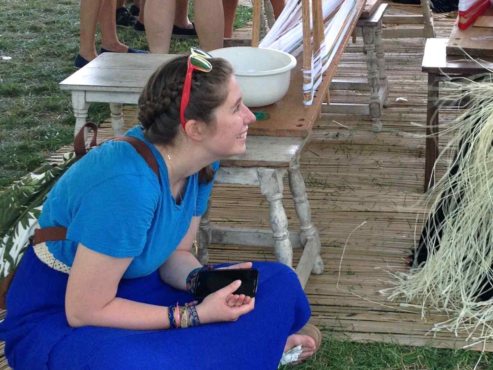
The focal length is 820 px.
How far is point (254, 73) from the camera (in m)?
2.428
